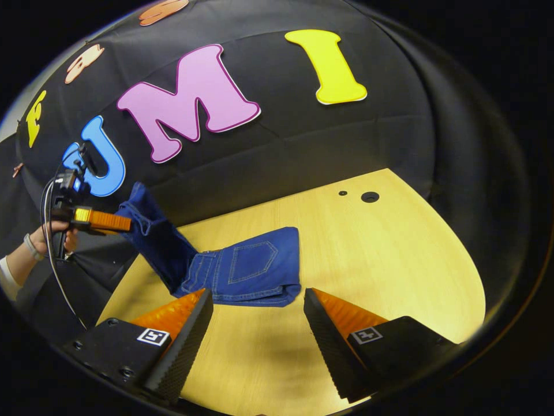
Prompt: What depth would a depth sensor at the camera report for the blue jeans at (x=240, y=268)? Give it in cm. Roughly is fine. Format: JSON
Response: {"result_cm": 38}

Prompt: What depth would a depth sensor at the camera report for the wooden table at (x=390, y=260)? Give it in cm. Roughly is fine. Format: JSON
Response: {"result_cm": 31}

Prompt: What depth would a depth sensor at the camera report for the surface at (x=320, y=97)? Give it in cm. Roughly is fine. Format: JSON
Response: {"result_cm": 40}

